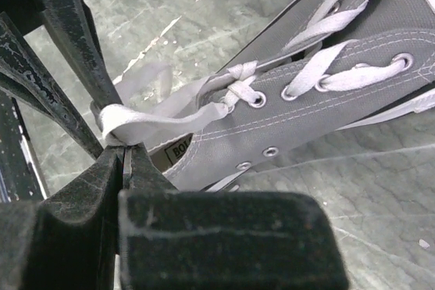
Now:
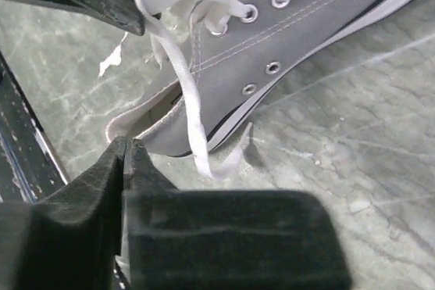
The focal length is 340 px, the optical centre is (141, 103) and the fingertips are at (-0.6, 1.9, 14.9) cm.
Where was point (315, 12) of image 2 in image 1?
[319, 112]
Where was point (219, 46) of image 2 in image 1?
[223, 123]
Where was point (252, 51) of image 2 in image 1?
[254, 133]
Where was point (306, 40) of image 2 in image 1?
[306, 133]
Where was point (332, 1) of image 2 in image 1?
[337, 105]
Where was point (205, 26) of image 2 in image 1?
[213, 104]
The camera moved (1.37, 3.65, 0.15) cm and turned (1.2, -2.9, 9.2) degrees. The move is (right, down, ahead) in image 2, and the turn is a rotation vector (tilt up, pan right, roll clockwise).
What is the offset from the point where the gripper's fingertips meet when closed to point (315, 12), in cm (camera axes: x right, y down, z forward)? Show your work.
Match in image 1: (319, 112)
Lens distortion: small
With the camera's turn undone = (319, 112) rotated by (-1.2, 2.9, -9.2) degrees = (341, 89)
Shift in y = 89 - 12 = 77 px
Pixels from centre = 89 - 103 = -14 px
Depth = (focal length * move down - pixels from centre * move ahead) / shift = (340 * 3.65 - (-14) * 0.15) / 77 = (1241 - (-2.1)) / 77 = 1243.1 / 77 = 16.1 cm
Right of the camera = (x - centre x) * depth / focal length = (315 - 141) * 16.1 / 340 = 8.2 cm
Down from the camera = (y - centre y) * depth / focal length = (12 - 103) * 16.1 / 340 = -4.3 cm
From the fingertips = (right, down, depth) - fingertips = (8.2, -4.3, 16.1) - (-0.6, 1.9, 14.9) = (8.8, -6.2, 1.2) cm
Between the fingers? no
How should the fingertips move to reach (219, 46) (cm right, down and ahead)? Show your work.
Match in image 1: (223, 123)
Lens distortion: small
With the camera's turn undone = (223, 123) rotated by (-1.2, 2.9, -9.2) degrees = (244, 115)
Shift in y = 115 - 46 = 69 px
Pixels from centre = 115 - 103 = 12 px
Depth = (focal length * move down - pixels from centre * move ahead) / shift = (340 * 3.65 - 12 * 0.15) / 69 = (1241 - 1.8) / 69 = 1239.2 / 69 = 18.0 cm
Right of the camera = (x - centre x) * depth / focal length = (219 - 141) * 18.0 / 340 = 4.1 cm
Down from the camera = (y - centre y) * depth / focal length = (46 - 103) * 18.0 / 340 = -3.0 cm
From the fingertips = (right, down, depth) - fingertips = (4.1, -3.0, 18.0) - (-0.6, 1.9, 14.9) = (4.7, -4.9, 3.1) cm
Between the fingers? no
